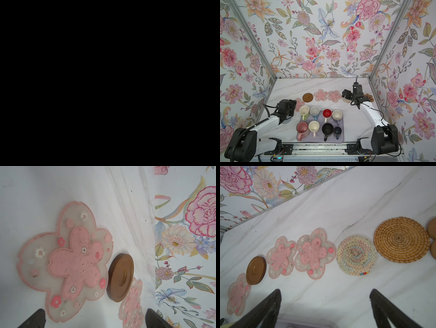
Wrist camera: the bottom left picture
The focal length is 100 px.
- How far forward until the jaws are level with the end flower coaster at pixel (70, 263)? Spell it out.
- six centimetres
- Find the gripper displacement, left-right and up-down in the camera view, that aligns it with the end flower coaster at pixel (70, 263). Spell it out.
- three centimetres to the left and one centimetre up
- How far ahead along the tool axis is the brown disc at pixel (120, 278) from the TCP? Spell it out.
- fourteen centimetres
- How much lateral travel brings the tool tip in line with the brown disc at pixel (120, 278)? Spell it out.
- six centimetres to the right
